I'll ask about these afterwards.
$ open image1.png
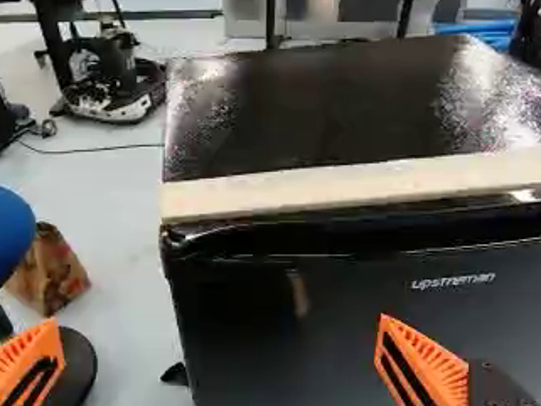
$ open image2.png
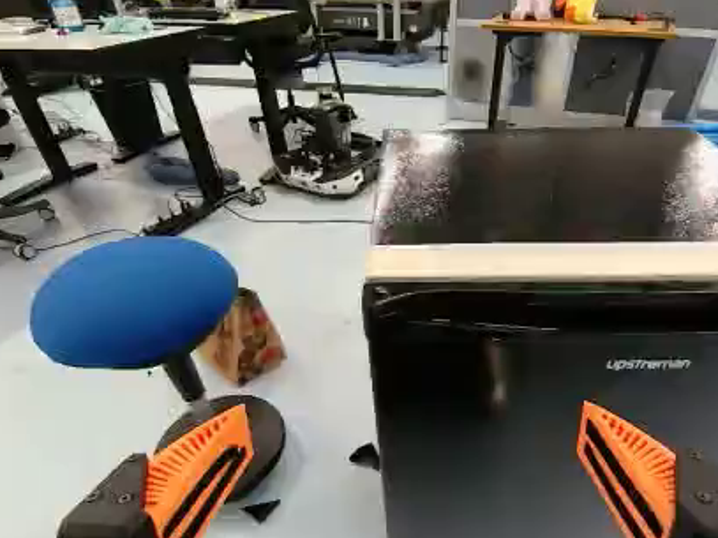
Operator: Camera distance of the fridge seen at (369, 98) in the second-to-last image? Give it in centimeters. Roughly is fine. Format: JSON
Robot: {"answer_cm": 46}
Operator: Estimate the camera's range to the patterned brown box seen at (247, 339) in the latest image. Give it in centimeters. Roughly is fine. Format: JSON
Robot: {"answer_cm": 121}
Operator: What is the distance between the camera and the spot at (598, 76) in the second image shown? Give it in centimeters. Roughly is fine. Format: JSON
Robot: {"answer_cm": 262}
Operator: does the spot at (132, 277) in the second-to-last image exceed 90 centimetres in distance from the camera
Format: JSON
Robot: {"answer": true}
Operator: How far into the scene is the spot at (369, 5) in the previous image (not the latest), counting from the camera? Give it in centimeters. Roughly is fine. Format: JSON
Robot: {"answer_cm": 290}
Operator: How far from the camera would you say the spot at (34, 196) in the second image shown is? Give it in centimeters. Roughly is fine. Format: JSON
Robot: {"answer_cm": 274}
